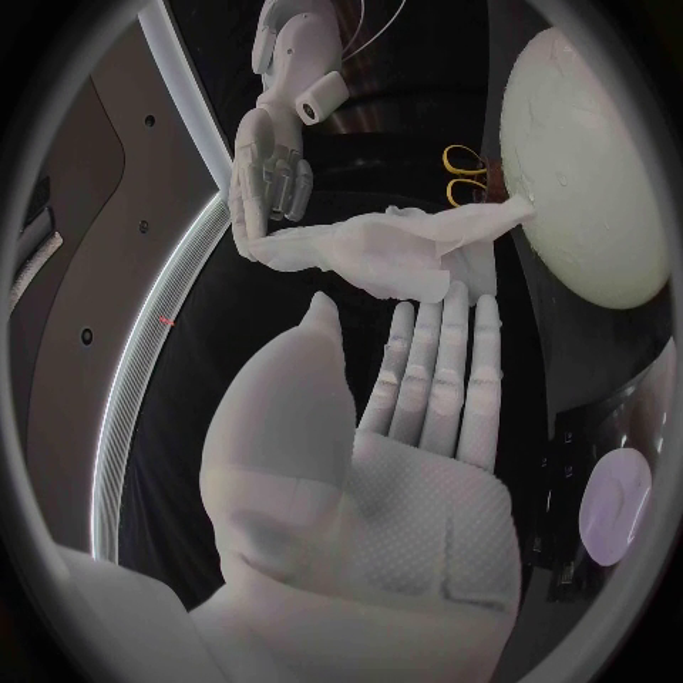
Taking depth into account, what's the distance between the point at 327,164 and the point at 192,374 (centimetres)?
117.2 cm
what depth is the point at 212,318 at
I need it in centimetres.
84.3 cm
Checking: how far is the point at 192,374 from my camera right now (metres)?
0.748 m
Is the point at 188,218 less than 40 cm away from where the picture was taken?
no
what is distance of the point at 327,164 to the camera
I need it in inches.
38.2 in
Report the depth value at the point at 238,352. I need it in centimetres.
72.6 cm
